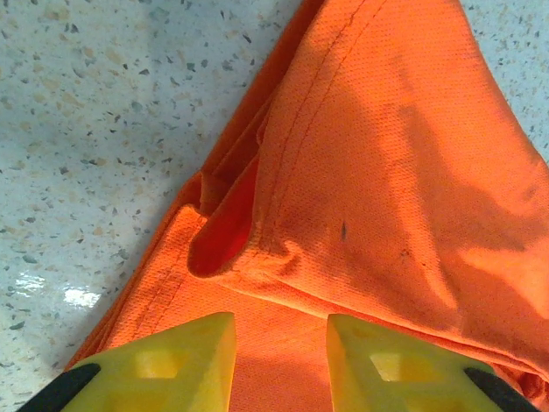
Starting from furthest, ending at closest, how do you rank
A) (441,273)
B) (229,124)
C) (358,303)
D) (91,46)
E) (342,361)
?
1. (441,273)
2. (358,303)
3. (229,124)
4. (91,46)
5. (342,361)

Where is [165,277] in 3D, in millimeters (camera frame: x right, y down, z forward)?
(-40, 27, 127)

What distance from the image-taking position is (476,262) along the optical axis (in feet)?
0.637

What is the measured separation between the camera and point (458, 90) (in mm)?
146

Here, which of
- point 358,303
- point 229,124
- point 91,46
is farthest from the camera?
point 358,303

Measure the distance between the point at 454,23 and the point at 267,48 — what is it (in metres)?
0.075

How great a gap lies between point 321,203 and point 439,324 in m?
0.106

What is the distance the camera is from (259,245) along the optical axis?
0.115 meters

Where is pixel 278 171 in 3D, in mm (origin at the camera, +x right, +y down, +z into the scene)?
(2, -12, 118)

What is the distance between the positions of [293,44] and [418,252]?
0.111m

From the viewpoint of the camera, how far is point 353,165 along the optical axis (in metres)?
0.137

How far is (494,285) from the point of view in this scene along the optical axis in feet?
0.692

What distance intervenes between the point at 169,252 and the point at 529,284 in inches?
9.47

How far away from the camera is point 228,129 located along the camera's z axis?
0.123m

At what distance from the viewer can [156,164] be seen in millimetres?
117

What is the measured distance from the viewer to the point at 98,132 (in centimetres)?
10.7

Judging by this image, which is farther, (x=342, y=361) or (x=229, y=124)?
(x=229, y=124)

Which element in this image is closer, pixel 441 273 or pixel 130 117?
pixel 130 117

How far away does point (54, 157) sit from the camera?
0.342 ft

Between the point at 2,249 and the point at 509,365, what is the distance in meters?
0.302

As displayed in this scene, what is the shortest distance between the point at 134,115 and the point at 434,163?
0.130 meters

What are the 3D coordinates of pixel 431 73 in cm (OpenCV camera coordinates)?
(6.4, -5.4, 13.8)

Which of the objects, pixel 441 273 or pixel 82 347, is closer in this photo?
pixel 82 347
